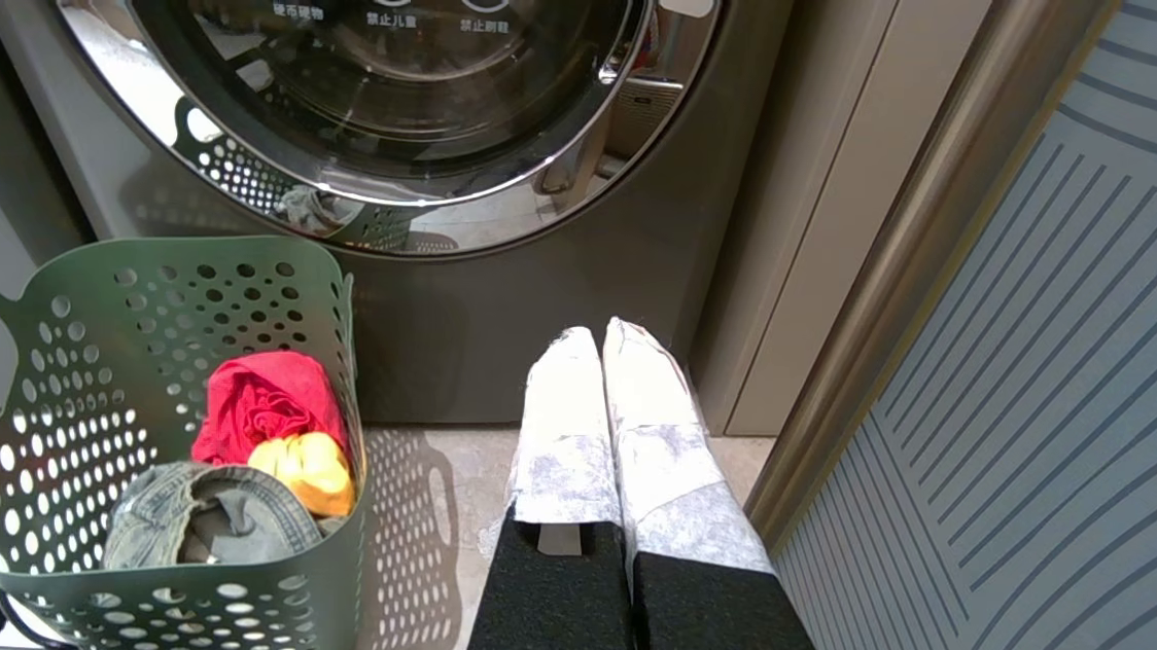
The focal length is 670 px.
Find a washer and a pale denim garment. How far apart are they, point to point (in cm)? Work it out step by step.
Washer: at (494, 142), depth ~ 60.5 cm
Pale denim garment: at (201, 512), depth ~ 59.7 cm
Gap in the image plane ~ 42.8 cm
Depth gap = 60.5 - 59.7 = 0.8 cm
Straight-line distance = sqrt(gap in the image plane**2 + depth gap**2) = sqrt(42.8**2 + 0.8**2) = 42.8 cm
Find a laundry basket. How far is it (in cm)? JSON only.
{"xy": [137, 310], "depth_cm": 66.8}
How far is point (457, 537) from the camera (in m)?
0.778
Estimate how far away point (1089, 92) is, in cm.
25.0
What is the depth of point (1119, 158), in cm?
23.8
